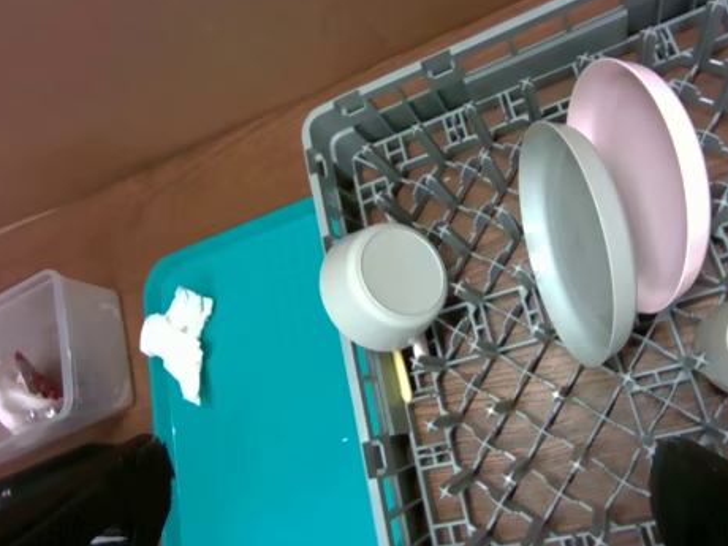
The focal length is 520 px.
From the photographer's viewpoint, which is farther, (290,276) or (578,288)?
(290,276)

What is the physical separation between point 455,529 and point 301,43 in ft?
1.734

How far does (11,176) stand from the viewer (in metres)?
0.765

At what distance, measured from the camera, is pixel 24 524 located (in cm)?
6.5

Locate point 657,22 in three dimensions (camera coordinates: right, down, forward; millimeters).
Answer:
(278, -237, 460)

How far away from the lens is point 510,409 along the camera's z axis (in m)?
0.461

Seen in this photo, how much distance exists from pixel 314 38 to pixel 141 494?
0.572 m

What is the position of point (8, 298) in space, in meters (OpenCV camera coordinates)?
(-0.451, 0.033, 0.694)

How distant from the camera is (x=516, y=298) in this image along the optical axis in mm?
484

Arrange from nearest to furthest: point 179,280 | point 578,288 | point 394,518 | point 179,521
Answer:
point 578,288 < point 394,518 < point 179,521 < point 179,280

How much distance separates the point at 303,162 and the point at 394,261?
0.853ft

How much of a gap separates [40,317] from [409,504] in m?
0.583

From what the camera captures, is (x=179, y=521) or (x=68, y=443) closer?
(x=179, y=521)

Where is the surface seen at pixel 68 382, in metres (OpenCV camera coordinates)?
(-0.330, 0.123, 0.605)

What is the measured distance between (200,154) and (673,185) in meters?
0.607

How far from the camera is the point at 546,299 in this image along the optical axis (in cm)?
43.3

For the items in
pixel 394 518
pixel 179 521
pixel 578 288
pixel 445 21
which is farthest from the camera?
pixel 179 521

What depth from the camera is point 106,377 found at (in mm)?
659

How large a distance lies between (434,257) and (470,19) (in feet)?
0.978

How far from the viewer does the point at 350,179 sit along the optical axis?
0.577m

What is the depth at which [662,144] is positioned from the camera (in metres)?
0.310

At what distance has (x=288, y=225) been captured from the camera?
2.075 feet

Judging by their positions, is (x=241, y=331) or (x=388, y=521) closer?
(x=388, y=521)
